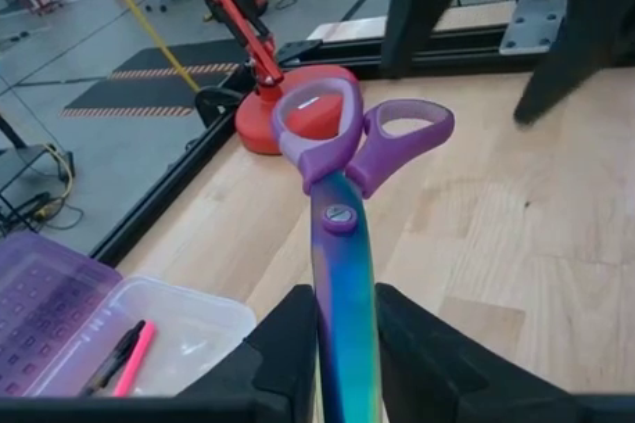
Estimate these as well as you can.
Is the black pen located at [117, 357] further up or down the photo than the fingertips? Down
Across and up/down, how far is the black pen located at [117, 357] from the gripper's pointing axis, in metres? 0.149 metres left / 0.146 metres down
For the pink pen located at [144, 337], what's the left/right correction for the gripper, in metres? 0.131 metres left
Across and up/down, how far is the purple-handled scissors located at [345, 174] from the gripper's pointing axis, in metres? 0.003 metres right / 0.022 metres up
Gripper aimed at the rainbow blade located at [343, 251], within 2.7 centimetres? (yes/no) Yes
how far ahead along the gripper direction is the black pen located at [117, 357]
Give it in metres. 0.180 metres
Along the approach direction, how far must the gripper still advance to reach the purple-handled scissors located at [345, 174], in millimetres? 48 millimetres
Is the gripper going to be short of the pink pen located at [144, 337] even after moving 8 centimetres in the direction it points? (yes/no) Yes
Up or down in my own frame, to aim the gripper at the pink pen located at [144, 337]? Down
